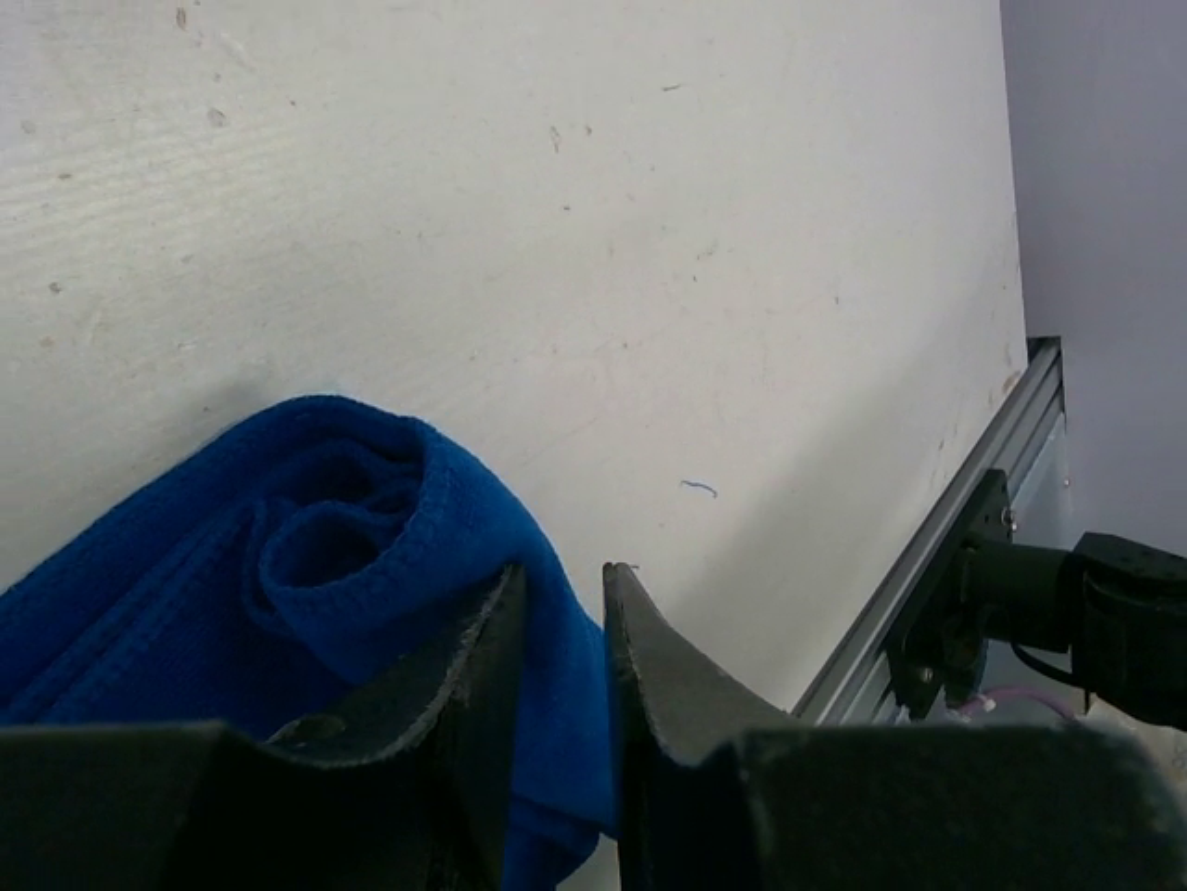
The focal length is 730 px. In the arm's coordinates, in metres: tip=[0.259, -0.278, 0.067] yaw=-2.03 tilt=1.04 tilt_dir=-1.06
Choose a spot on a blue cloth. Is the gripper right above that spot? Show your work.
Blue cloth: at (266, 576)
Spot straight below the gripper: (549, 567)
Offset right in the image ≈ -0.051 m
Offset up in the image ≈ 0.004 m
Image right, in the arm's axes = (cos(yaw), sin(yaw)) = (cos(-2.03), sin(-2.03)) = (-0.443, -0.896)
Image up, in the arm's axes = (-sin(yaw), cos(yaw)) = (0.896, -0.443)
Move = offset right × image right + offset up × image up = -0.051 × (-0.443, -0.896) + 0.004 × (0.896, -0.443) = (0.026, 0.044) m
Goal = tip + move = (0.259, -0.278) + (0.026, 0.044) = (0.285, -0.234) m
Length of the move = √(0.026² + 0.044²) = 0.051 m
Lined up (within 0.02 m)? 0.051 ≥ 0.02, so no
